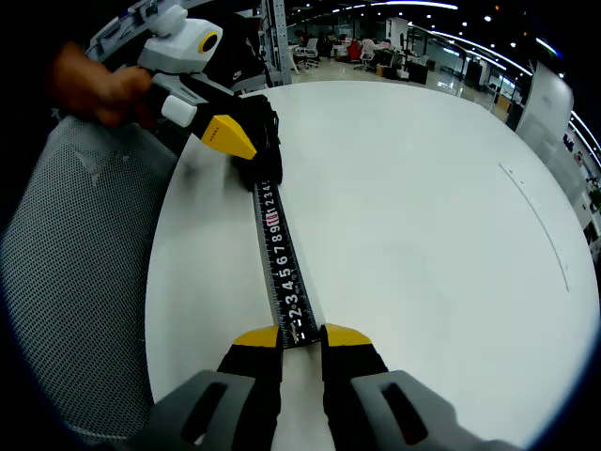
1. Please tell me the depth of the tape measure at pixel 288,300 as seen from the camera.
The tape measure at pixel 288,300 sits about 124mm away.
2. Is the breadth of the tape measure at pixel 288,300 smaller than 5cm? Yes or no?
Yes.
